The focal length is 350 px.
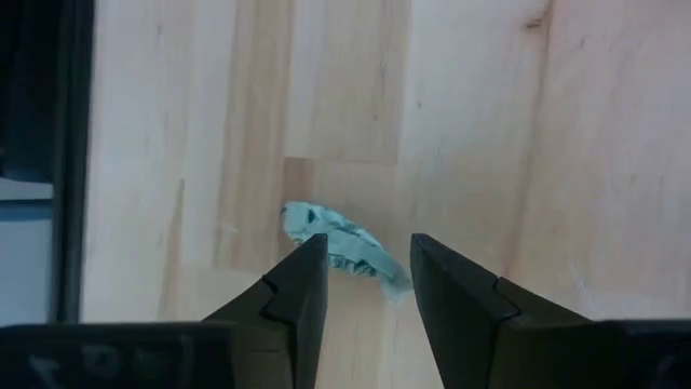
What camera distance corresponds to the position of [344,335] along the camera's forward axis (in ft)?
0.429

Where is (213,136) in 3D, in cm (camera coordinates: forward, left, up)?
(14.3, 5.3, 2.2)

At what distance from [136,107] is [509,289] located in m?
0.159

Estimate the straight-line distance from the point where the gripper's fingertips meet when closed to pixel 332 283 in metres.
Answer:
0.031

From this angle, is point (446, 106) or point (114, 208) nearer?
point (446, 106)

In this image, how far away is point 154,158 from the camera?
0.494 feet

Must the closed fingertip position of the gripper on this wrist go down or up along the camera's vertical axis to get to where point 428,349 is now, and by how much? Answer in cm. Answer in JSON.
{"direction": "down", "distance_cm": 3.7}

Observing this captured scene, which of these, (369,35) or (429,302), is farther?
(369,35)

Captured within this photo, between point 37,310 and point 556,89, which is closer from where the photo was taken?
point 556,89

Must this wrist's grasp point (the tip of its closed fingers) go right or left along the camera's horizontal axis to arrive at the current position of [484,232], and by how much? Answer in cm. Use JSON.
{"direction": "right", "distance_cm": 3.6}

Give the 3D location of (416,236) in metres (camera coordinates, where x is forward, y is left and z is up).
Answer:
(0.103, -0.021, -0.013)

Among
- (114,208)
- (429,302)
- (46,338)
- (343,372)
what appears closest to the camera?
(46,338)

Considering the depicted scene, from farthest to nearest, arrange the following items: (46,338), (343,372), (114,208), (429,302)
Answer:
(114,208) > (343,372) > (429,302) > (46,338)

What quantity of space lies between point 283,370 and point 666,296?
0.382ft

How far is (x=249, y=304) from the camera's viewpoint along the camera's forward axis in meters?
0.065

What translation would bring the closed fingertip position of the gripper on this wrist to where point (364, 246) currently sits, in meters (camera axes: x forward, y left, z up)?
(0.012, 0.003, 0.000)

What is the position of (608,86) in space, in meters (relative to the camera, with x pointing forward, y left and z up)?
(0.108, -0.082, 0.032)

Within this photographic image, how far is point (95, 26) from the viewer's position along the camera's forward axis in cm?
15.8

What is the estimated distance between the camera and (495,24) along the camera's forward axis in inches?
4.55

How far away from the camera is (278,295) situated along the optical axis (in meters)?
0.068

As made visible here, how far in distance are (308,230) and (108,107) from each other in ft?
0.361

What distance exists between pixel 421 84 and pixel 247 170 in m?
0.073

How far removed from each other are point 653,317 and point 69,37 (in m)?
0.248

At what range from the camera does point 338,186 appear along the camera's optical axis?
0.130 metres

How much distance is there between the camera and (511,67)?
11.5 centimetres

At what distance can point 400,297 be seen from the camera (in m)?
0.125
